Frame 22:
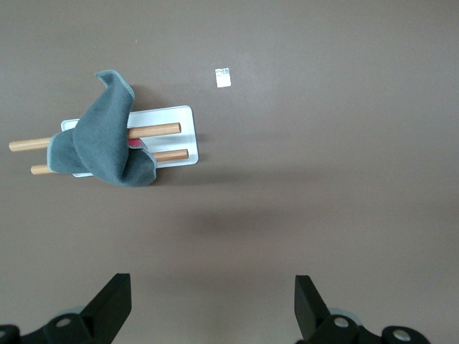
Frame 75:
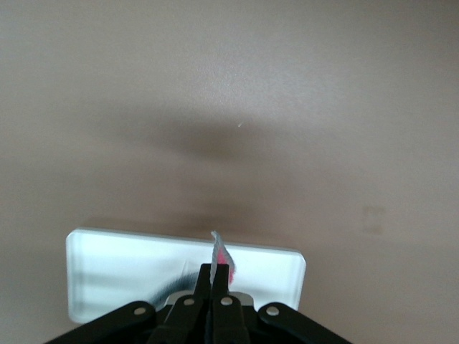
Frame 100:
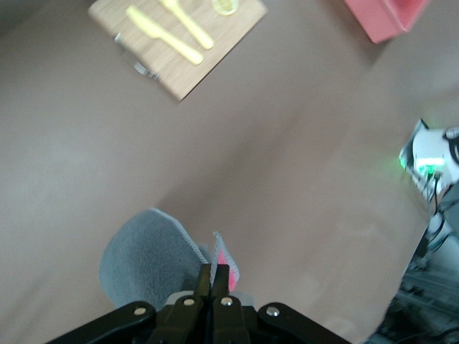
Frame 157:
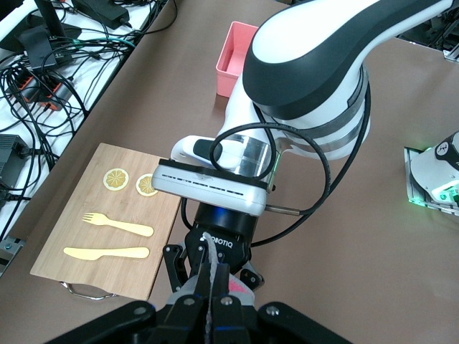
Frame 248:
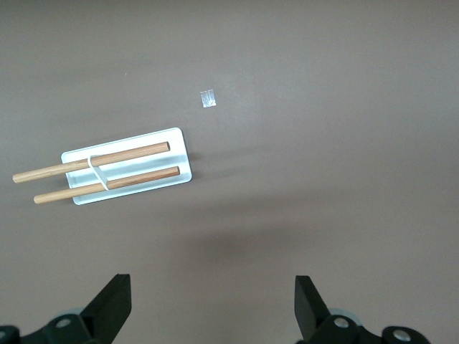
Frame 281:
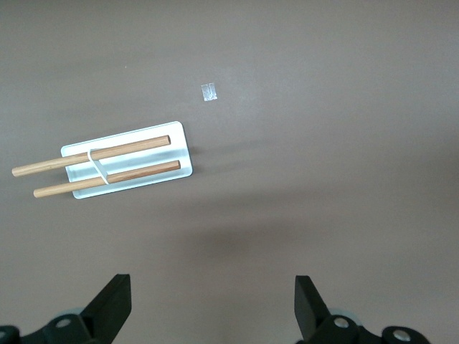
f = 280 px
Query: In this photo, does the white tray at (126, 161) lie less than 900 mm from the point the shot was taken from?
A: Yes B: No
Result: A
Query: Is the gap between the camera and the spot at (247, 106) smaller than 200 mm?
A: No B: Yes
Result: A
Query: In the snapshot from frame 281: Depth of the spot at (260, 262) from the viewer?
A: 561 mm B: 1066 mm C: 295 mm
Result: A
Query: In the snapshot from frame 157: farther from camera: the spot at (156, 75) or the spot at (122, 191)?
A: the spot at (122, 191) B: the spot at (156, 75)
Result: B
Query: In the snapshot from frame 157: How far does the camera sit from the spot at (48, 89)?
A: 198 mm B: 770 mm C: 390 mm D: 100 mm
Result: B
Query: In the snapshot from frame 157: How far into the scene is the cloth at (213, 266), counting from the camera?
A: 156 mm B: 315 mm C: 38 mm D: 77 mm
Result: A
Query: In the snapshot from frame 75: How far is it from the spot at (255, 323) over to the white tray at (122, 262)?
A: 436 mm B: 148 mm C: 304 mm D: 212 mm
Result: D
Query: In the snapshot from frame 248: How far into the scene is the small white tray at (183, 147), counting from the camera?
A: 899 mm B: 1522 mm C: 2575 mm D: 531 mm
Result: D
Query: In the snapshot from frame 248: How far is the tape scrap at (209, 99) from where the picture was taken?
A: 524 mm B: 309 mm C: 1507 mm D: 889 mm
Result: A
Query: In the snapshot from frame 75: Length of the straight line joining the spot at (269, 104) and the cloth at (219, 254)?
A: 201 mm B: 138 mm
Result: B
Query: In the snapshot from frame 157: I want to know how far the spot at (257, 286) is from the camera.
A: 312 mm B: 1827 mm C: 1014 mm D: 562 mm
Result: A
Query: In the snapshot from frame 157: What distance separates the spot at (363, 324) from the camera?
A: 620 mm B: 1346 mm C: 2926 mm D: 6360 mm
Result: A
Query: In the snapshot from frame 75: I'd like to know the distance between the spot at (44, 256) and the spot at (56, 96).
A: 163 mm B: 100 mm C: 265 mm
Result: A
